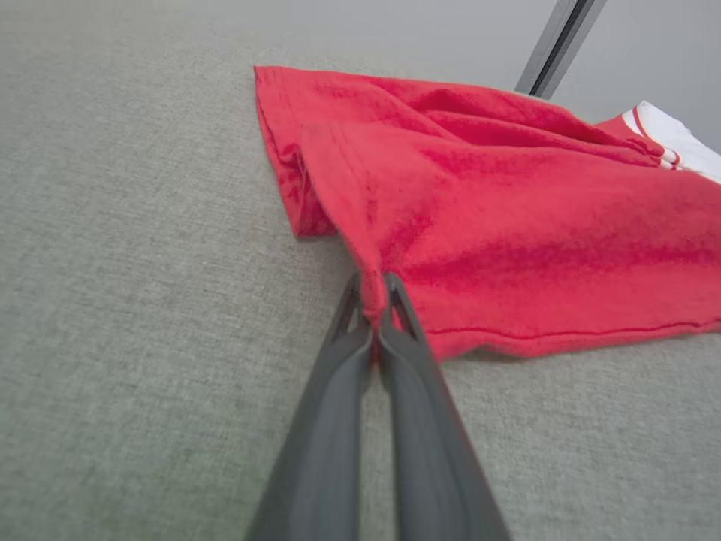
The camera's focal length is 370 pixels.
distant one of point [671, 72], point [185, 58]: point [671, 72]
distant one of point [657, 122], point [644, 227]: point [657, 122]
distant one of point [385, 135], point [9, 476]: point [385, 135]
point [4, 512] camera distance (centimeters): 8.9
